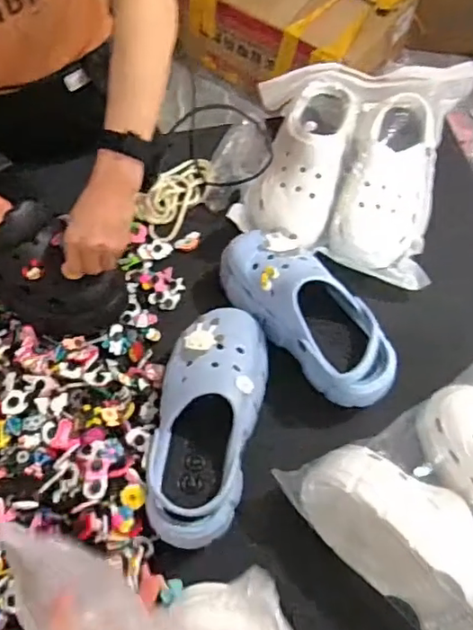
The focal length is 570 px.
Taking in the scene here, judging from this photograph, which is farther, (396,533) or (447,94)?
(447,94)

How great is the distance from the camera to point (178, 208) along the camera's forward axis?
2.673 feet

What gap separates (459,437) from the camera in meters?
0.609

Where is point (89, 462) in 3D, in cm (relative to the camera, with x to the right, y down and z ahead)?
(-15.1, 15.2, 59.1)

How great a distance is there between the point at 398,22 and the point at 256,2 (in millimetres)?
459

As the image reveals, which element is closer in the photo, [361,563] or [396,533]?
[396,533]

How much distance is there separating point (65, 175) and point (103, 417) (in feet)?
1.497

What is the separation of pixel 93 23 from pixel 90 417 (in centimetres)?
51.9

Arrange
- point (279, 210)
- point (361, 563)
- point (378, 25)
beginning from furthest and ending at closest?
point (378, 25), point (279, 210), point (361, 563)

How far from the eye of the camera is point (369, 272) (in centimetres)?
75.0

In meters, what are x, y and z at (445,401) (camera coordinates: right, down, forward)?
(0.234, 0.096, 0.630)

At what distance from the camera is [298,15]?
5.595 ft

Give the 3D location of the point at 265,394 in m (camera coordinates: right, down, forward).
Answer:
(0.036, 0.096, 0.689)

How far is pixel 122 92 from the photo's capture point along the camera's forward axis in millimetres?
604

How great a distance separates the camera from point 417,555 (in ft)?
1.710

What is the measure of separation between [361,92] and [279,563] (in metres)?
0.629

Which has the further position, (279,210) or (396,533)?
(279,210)

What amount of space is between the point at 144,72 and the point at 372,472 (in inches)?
19.00

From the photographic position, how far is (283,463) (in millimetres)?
676

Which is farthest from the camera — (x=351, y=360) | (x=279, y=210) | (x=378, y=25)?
(x=378, y=25)

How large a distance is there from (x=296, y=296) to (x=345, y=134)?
0.265 m

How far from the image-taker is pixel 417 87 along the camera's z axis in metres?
0.791

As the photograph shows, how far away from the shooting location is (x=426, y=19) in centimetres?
224.8
